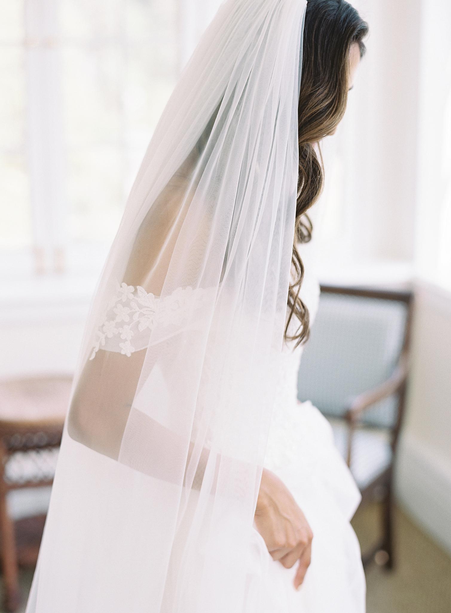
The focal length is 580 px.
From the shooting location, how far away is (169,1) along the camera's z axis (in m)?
2.38

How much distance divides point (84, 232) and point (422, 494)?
1821 millimetres

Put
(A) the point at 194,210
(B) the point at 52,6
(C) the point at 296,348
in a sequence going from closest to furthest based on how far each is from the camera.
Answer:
(A) the point at 194,210 < (C) the point at 296,348 < (B) the point at 52,6

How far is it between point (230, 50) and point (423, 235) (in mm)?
1995

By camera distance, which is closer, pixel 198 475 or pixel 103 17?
pixel 198 475

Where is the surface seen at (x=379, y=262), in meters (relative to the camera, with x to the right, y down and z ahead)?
(0.74, -0.21, 2.78)

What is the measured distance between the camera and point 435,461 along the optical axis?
2.38 m

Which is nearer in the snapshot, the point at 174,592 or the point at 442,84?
the point at 174,592

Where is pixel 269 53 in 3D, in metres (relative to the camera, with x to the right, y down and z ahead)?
(0.06, -0.36, 0.82)

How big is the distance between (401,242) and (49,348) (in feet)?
5.56

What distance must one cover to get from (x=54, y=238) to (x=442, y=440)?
5.98ft

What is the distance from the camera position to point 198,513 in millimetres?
850

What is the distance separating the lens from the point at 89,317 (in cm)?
90

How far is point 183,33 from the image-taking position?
2.37 metres

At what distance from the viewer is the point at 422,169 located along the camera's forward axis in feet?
8.36

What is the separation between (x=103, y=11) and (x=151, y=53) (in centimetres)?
24

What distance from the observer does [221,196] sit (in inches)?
32.5

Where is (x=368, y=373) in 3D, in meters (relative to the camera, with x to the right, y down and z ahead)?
(0.57, 0.26, 2.28)

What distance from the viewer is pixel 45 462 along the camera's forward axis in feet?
7.27

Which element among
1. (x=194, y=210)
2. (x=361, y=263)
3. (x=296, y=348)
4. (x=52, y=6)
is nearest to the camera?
(x=194, y=210)

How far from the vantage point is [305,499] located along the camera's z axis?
1.08 meters

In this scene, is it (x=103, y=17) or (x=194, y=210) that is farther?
(x=103, y=17)

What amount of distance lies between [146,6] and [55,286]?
121cm
